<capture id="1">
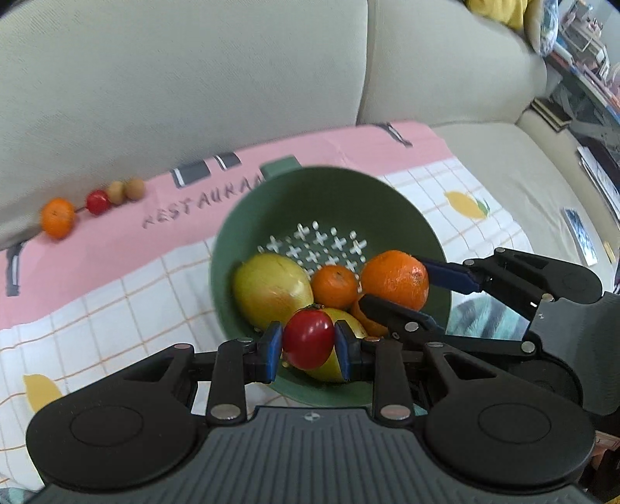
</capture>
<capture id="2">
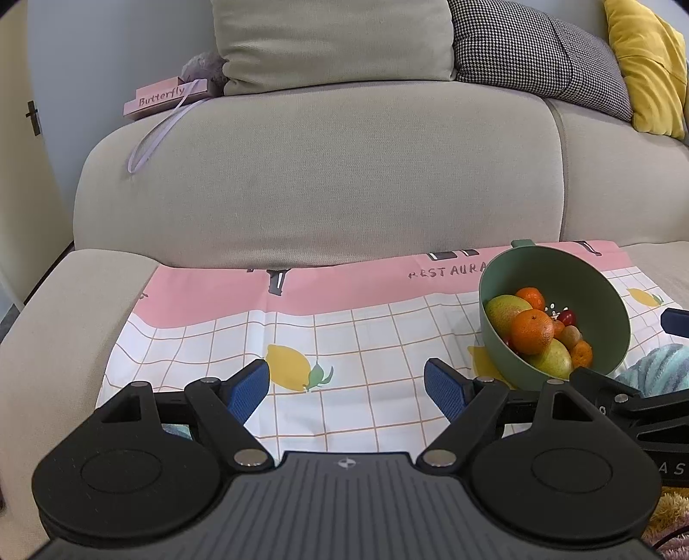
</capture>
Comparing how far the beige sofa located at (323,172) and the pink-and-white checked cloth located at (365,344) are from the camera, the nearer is the pink-and-white checked cloth.
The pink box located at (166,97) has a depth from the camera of 44.8 cm.
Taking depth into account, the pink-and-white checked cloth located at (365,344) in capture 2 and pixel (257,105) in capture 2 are 39.7 cm apart.
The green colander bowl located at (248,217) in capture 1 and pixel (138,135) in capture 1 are 18.3 cm apart.
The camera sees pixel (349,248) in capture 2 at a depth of 50.3 cm.
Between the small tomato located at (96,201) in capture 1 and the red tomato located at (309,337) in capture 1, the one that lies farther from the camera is the small tomato.
